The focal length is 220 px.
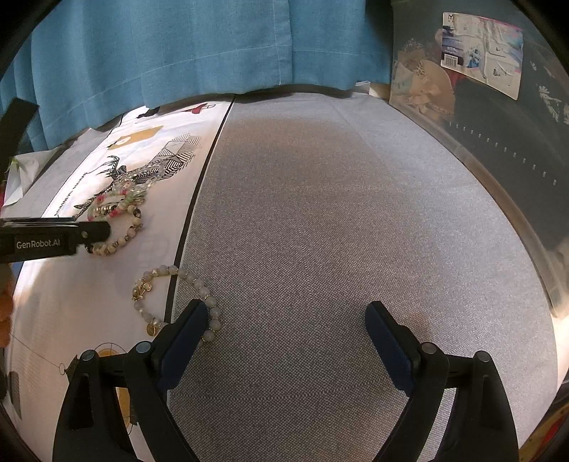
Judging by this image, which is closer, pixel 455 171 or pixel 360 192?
pixel 360 192

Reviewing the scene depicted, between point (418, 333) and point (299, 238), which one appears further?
point (299, 238)

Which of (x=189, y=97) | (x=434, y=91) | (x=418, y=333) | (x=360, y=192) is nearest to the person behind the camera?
(x=418, y=333)

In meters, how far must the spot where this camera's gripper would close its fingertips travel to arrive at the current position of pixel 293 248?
0.04

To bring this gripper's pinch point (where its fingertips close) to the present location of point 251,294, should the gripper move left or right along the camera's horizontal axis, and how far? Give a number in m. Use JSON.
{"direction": "left", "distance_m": 0.021}

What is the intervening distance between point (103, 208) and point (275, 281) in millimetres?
205

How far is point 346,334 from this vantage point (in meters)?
0.11

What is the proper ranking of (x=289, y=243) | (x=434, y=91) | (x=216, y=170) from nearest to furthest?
(x=289, y=243)
(x=216, y=170)
(x=434, y=91)

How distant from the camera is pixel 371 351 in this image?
10.1 centimetres

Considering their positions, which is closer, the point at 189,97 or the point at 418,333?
the point at 418,333

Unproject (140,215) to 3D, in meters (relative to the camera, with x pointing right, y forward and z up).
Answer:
(-0.130, 0.165, 0.023)

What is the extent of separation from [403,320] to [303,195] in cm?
12.2

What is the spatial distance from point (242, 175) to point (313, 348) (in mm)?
162

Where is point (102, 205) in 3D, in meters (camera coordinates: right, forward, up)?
(-0.203, 0.179, 0.039)

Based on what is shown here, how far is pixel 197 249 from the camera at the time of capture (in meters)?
0.14

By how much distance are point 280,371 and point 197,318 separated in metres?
0.05

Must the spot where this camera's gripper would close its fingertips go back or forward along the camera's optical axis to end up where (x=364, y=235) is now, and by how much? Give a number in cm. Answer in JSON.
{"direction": "forward", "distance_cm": 2.2}

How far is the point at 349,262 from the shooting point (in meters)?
0.14

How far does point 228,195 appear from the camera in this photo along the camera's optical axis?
181 millimetres

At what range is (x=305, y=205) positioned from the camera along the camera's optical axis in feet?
0.56

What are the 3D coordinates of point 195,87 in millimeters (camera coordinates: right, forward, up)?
(-184, 342, 314)

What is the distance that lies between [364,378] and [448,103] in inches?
15.28

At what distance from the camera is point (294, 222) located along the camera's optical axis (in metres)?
0.16

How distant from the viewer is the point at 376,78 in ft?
1.27

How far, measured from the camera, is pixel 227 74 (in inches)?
12.42

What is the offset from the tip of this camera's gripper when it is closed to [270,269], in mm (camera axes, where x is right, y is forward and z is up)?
(-11, 6, 19)

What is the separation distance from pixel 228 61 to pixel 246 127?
0.573 feet
